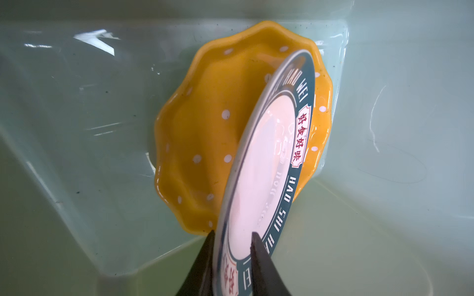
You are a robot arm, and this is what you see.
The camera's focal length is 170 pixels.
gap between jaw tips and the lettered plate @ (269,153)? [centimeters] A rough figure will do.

6

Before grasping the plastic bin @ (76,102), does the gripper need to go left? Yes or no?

yes

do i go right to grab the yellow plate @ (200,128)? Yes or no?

no

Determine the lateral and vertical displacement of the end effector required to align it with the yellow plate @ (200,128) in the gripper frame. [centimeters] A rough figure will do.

left by 2, up by 4

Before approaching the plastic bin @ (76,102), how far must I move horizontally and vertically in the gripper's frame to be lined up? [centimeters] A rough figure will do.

left by 10, up by 6

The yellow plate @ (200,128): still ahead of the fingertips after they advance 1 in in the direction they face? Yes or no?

yes

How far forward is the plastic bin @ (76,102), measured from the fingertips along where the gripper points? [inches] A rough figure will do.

2

